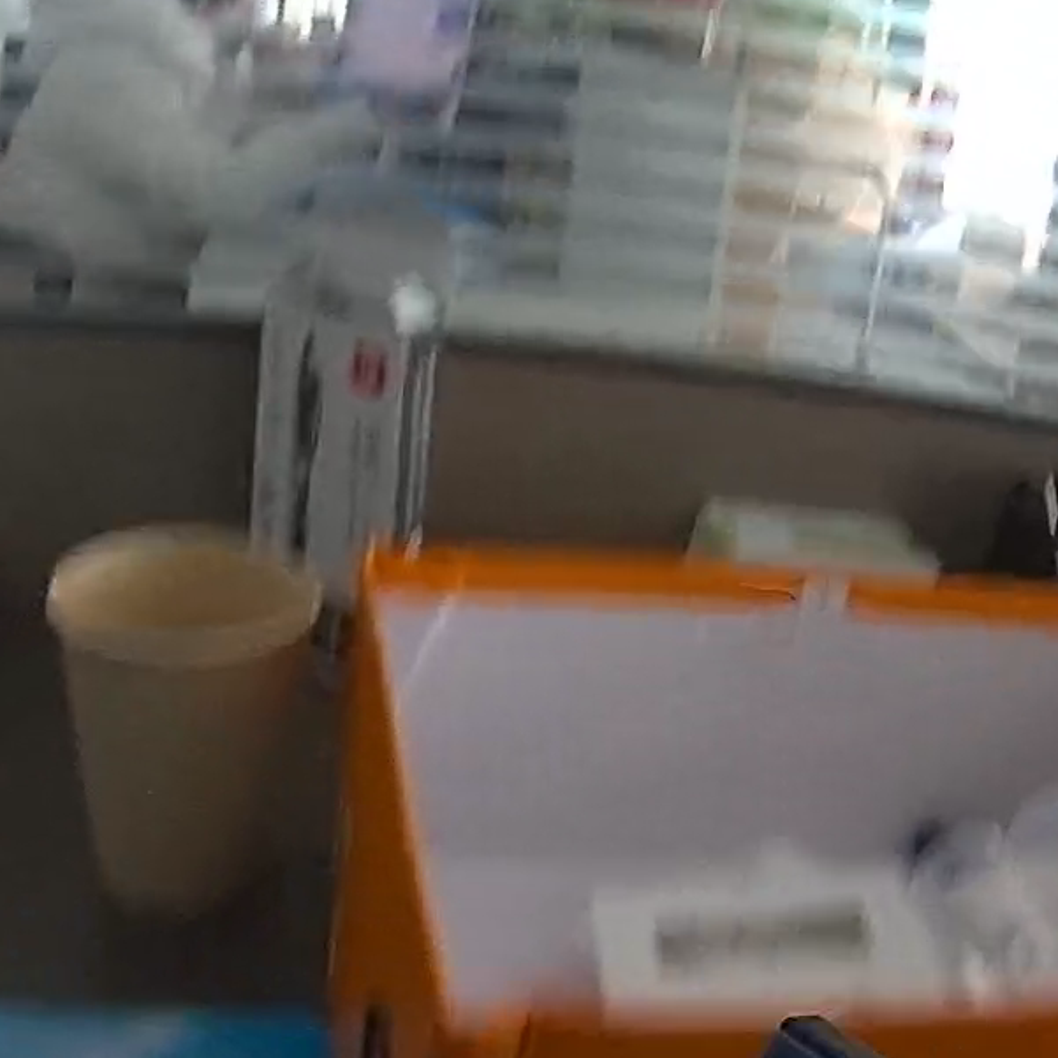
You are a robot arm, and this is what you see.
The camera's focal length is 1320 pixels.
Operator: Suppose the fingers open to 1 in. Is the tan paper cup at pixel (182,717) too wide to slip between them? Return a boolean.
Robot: true
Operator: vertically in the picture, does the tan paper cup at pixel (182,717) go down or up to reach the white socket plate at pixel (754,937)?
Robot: down
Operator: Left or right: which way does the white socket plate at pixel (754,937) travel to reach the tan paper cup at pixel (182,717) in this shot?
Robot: left
